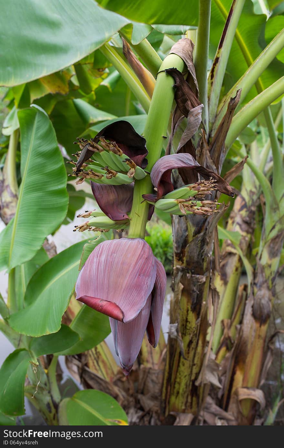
what depth is the banana fruit cluster at (106,164) at
A: 49.3 centimetres B: 78.8 centimetres C: 30.9 centimetres D: 19.3 centimetres
B: 78.8 centimetres
Give the depth of the green stem at (154,141) relative to the camera.
A: 38.2 centimetres B: 27.1 centimetres C: 75.9 centimetres D: 53.8 centimetres
C: 75.9 centimetres
Can you tell how far the purple banana blossom at (125,293) is from the camera?
A: 66.1 centimetres B: 34.0 centimetres
A: 66.1 centimetres
